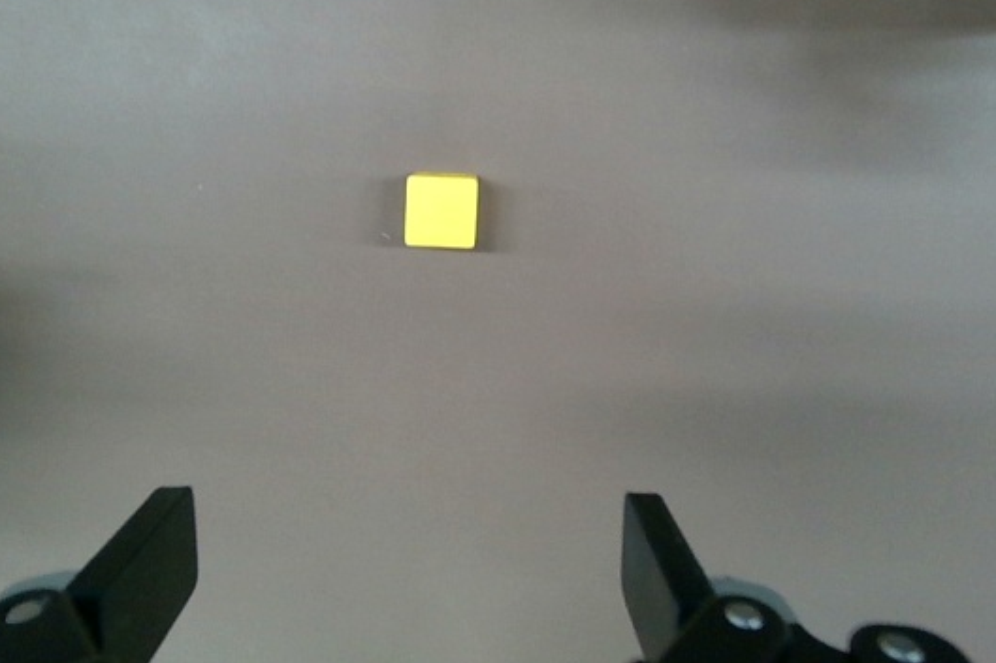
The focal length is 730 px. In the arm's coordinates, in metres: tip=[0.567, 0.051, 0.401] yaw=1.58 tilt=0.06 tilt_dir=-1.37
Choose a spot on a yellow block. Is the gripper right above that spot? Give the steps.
Yellow block: at (441, 200)
Going straight down, the gripper lands at: (474, 256)
Error right in the picture ≈ -0.020 m
Error up in the picture ≈ 0.047 m
Picture right, in the arm's axes = (cos(yaw), sin(yaw)) = (cos(1.58), sin(1.58)) = (-0.009, 1.000)
Picture up, in the arm's axes = (-sin(yaw), cos(yaw)) = (-1.000, -0.009)
Move = error right × picture right + error up × picture up = -0.020 × (-0.009, 1.000) + 0.047 × (-1.000, -0.009) = (-0.047, -0.020) m
Target = tip + move = (0.567, 0.051) + (-0.047, -0.020) = (0.520, 0.031) m
Distance to move = √((-0.047)² + (-0.020)²) = 0.051 m
Lined up (within 0.02 m)? 0.051 ≥ 0.02, so no
